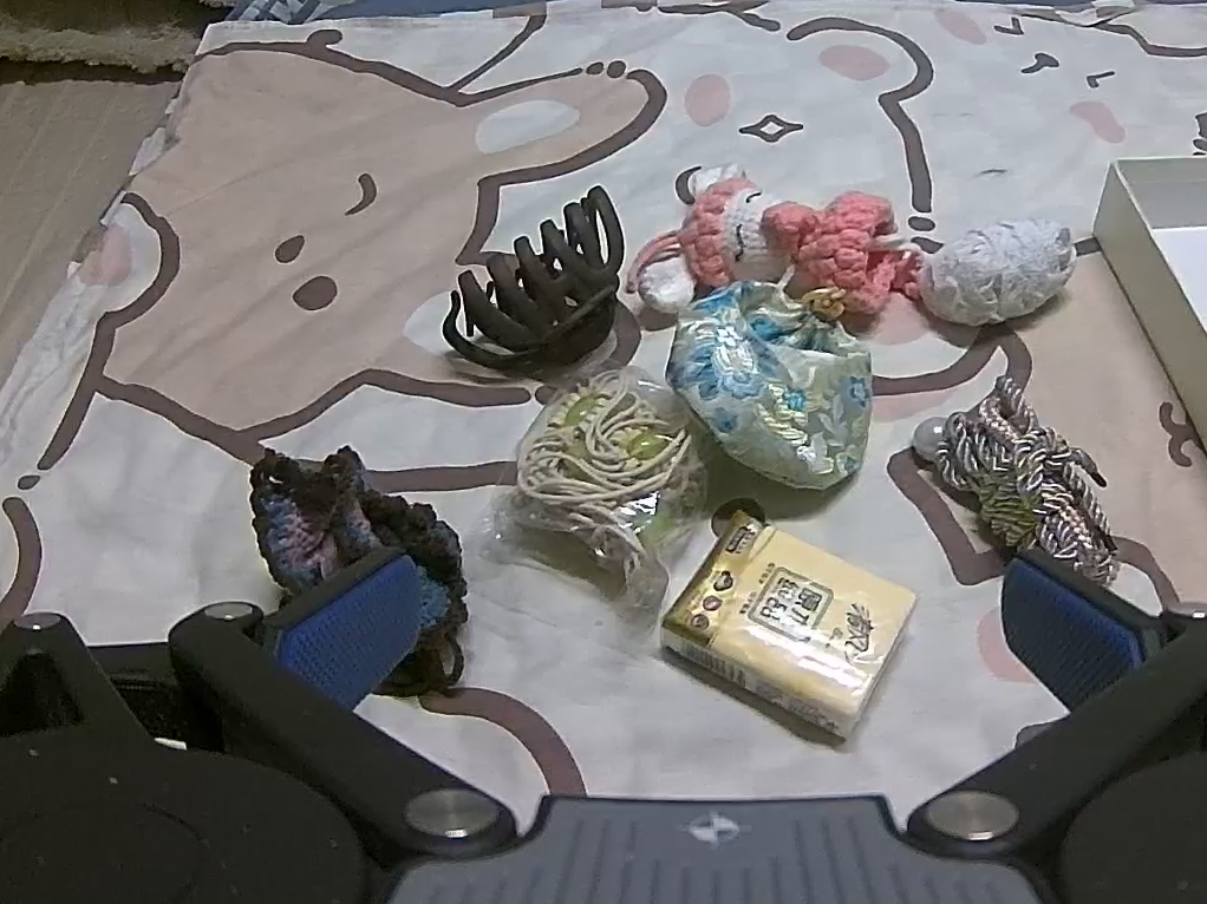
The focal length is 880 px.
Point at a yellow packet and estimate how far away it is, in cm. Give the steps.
Position in the image: (788, 622)
Edge pixels: (694, 575), (881, 667)
Size in the image = √((881 - 694)² + (667 - 575)²) = 208 px
Real size ≈ 7.2 cm
Distance = focal length · real size / size in the image = 880 · 7.2 / 208 = 30.5 cm
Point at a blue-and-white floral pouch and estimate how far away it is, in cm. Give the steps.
Position in the image: (775, 377)
Edge pixels: (680, 316), (865, 447)
Size in the image = √((865 - 680)² + (447 - 316)²) = 227 px
Real size ≈ 9.0 cm
Distance = focal length · real size / size in the image = 880 · 9.0 / 227 = 34.9 cm
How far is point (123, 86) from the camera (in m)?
0.60
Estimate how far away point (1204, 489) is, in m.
0.35
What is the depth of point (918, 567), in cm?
32.6
